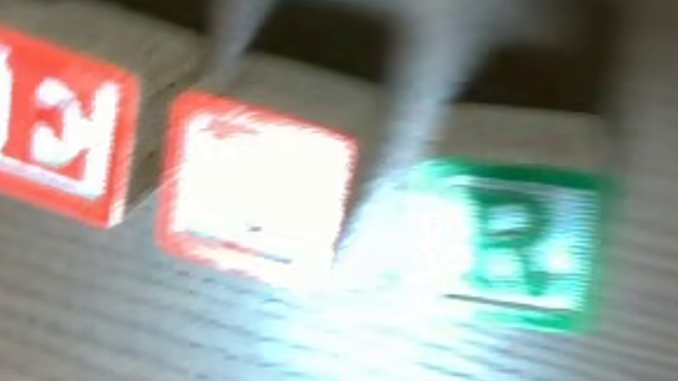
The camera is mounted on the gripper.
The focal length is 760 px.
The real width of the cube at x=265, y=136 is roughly 3 centimeters.
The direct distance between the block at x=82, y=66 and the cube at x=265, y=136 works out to 3 centimeters.
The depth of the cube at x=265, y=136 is 12 centimeters.
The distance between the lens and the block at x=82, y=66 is 12 centimeters.
